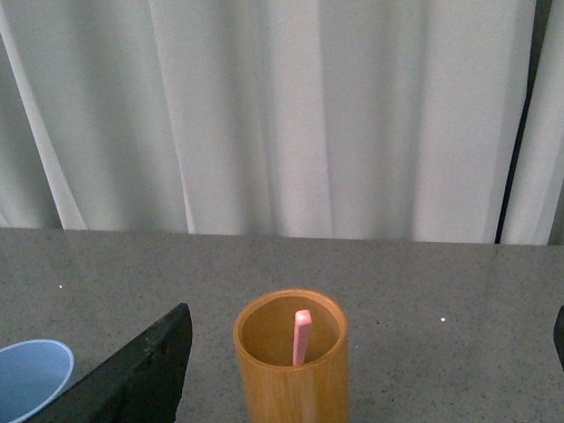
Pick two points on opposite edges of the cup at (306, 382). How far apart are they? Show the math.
Real size ≈ 7.3 cm
Edge pixels: (243, 384), (347, 382)
Size in pixels = √((347 - 243)² + (384 - 382)²) = 104 px
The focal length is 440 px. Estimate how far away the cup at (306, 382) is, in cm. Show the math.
Depth = focal length × real size / size in pixels = 440 × 7.3 / 104 = 30.9 cm
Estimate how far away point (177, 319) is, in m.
0.092
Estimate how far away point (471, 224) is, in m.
0.620
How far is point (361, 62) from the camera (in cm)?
52.4
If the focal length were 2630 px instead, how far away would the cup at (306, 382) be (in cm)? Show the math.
Depth = focal length × real size / size in pixels = 2630 × 7.3 / 104 = 184.6 cm
